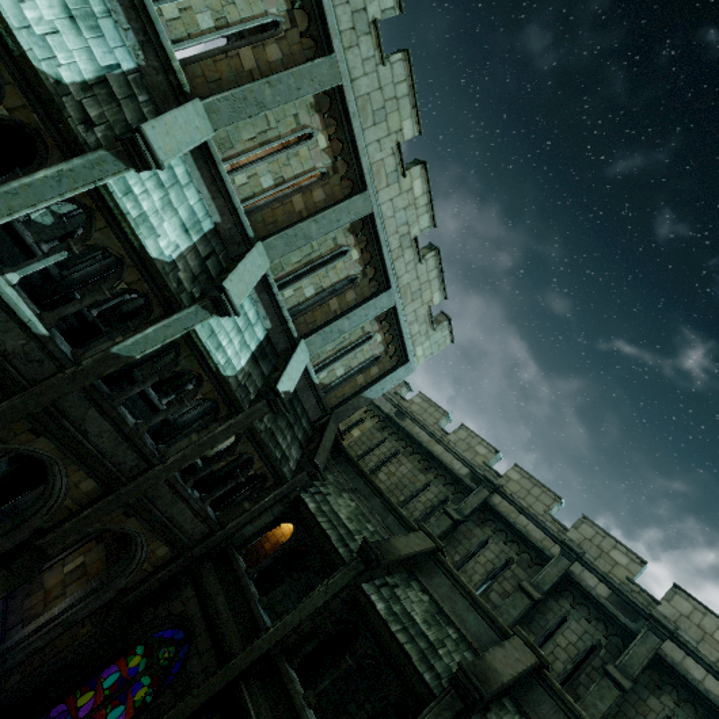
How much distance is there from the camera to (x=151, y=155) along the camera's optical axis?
7.51 meters

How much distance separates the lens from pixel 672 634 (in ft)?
38.5

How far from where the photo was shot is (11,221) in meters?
11.7

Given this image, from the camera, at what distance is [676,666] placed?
11530mm

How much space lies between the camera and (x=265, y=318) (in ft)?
39.8

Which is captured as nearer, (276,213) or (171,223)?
(171,223)

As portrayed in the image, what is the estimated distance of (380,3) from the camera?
1001 cm

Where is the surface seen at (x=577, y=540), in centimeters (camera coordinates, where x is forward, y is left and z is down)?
(1454, -735, 609)

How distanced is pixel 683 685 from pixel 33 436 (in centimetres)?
1689

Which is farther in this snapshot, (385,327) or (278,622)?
(385,327)

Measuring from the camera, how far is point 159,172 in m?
8.68

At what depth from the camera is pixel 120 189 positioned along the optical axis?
789 cm

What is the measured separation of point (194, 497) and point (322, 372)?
514cm

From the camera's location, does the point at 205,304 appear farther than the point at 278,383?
No

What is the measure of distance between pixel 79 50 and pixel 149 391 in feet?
36.1

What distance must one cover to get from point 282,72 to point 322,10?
160 centimetres

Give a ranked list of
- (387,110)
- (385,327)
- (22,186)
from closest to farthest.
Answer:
(22,186) < (387,110) < (385,327)

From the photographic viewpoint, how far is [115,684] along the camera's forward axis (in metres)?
15.0

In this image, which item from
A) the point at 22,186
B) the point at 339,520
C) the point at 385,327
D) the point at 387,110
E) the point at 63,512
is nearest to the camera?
the point at 22,186

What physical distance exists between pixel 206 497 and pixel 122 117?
940 centimetres

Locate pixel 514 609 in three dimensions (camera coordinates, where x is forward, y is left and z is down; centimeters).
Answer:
(1323, -475, 762)

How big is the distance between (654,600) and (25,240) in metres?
20.6

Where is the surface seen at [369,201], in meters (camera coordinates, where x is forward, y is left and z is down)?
(12.09, -0.29, -4.43)
